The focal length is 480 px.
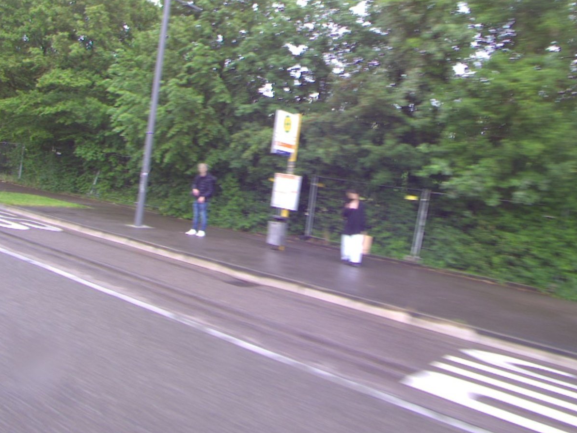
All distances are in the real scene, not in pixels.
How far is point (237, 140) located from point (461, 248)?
7.60 m

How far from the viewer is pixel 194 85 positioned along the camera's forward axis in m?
16.9

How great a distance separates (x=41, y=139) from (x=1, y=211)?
30.3 feet

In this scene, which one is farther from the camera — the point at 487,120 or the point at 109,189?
the point at 109,189

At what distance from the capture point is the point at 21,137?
21.3m

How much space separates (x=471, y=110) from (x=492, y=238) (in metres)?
3.08

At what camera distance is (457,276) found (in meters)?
11.6

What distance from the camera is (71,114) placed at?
20.3 m

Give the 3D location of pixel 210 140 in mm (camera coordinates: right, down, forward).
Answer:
(-2723, -2564, 16874)

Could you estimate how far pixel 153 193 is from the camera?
20.5 m

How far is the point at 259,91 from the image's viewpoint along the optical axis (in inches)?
802

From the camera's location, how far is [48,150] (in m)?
24.5

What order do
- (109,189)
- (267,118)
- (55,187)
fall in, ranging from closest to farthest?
(267,118) < (109,189) < (55,187)

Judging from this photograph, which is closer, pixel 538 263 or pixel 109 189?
pixel 538 263

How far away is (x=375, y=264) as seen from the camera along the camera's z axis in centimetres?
1226

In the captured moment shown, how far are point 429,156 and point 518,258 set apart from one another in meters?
3.40

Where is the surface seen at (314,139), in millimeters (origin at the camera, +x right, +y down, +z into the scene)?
(743, -2101, 13532)

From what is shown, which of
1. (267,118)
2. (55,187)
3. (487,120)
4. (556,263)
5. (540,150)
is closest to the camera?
(540,150)

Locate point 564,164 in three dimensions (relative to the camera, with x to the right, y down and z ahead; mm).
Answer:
(5897, -1069, 9816)

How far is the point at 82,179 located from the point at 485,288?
18517 millimetres

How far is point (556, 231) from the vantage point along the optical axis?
10.6m

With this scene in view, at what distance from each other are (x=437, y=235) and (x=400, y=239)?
1.14 meters
